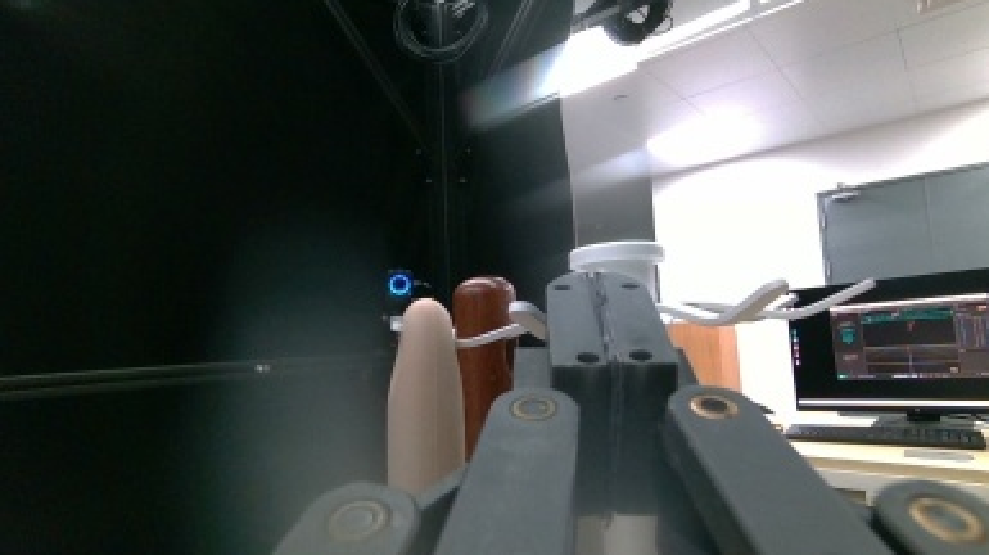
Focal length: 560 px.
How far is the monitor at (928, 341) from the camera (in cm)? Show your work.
Actual size ≈ 35.4 cm
Edge pixels: (922, 277), (937, 417)
Size in pixels = √((937 - 922)² + (417 - 277)²) = 141 px
Depth = focal length × actual size / size in pixels = 560 × 35.4 / 141 = 140.6 cm
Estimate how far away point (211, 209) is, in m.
1.16
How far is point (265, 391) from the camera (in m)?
1.21
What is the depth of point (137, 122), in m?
1.06
